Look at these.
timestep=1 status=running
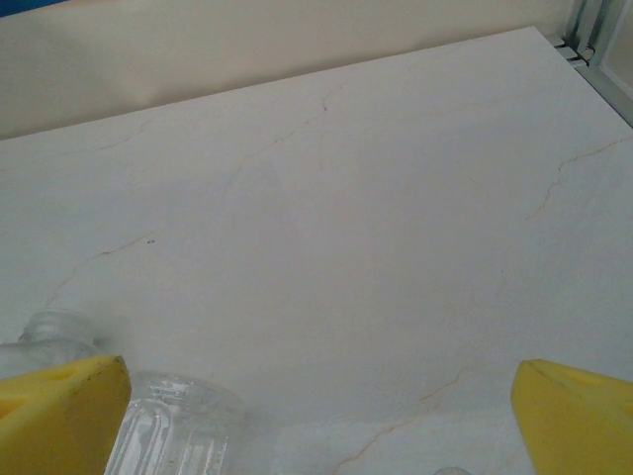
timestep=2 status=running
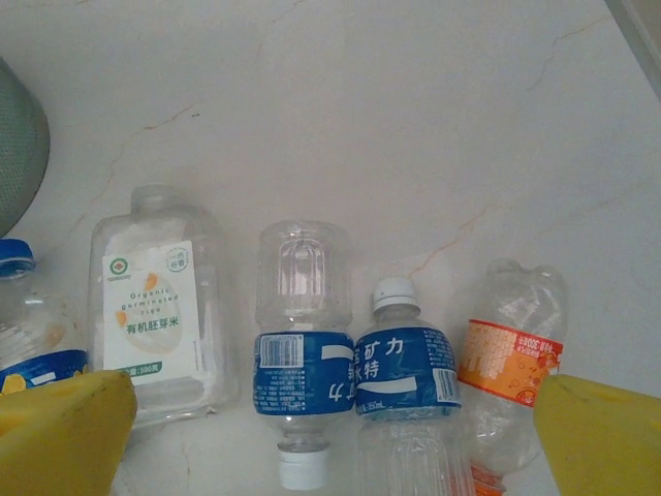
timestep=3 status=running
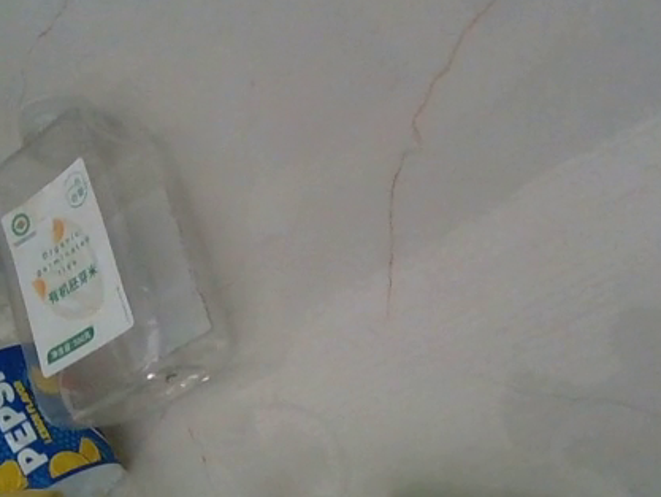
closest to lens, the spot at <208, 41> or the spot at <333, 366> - The spot at <333, 366>.
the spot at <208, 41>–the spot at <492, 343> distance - 21.6cm.
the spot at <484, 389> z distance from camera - 25.1cm.
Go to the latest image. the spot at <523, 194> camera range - 25.5cm.
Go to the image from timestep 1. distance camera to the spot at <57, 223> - 37.5cm.
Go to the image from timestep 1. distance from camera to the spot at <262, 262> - 29.7cm.
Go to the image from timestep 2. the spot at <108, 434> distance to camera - 8.4cm.
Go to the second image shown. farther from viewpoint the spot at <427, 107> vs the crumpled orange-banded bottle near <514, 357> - The spot at <427, 107>.
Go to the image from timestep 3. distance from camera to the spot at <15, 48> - 41.3cm.
